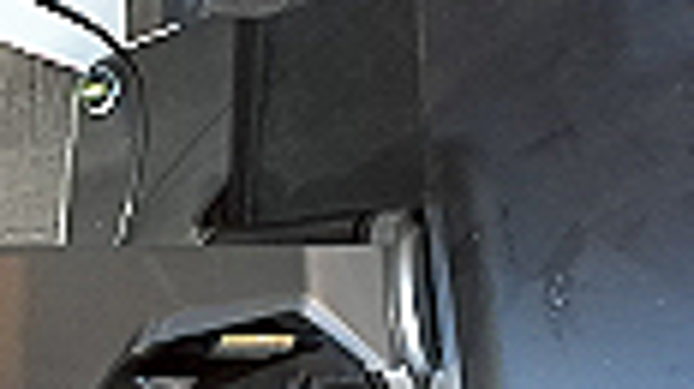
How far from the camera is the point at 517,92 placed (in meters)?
0.411

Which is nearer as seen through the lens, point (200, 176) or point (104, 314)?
point (104, 314)

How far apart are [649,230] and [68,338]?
0.356 meters

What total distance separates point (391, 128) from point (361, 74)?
68 millimetres

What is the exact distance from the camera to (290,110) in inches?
20.41

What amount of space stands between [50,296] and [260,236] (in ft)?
0.857

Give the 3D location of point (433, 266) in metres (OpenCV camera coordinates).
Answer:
(0.059, 0.049, 0.370)

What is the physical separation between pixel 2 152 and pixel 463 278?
101.2 cm

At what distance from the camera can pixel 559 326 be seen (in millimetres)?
369

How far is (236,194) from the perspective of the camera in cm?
49.1

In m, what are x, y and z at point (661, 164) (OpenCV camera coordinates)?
(0.204, -0.020, 0.368)

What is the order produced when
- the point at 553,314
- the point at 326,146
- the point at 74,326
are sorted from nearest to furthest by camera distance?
the point at 74,326, the point at 553,314, the point at 326,146

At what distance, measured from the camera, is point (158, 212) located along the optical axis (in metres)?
0.511

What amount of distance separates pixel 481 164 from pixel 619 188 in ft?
0.295

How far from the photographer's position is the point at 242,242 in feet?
1.253

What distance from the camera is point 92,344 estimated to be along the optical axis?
0.428 ft

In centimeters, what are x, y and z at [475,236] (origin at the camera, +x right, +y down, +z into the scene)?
(9.3, 3.1, 39.9)

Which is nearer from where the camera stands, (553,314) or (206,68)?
(553,314)

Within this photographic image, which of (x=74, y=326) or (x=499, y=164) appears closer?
(x=74, y=326)

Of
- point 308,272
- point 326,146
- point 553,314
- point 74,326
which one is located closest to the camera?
point 74,326

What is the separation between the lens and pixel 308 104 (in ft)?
1.683

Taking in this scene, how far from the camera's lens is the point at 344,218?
36.6 cm

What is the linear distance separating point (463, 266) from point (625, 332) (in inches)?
4.18
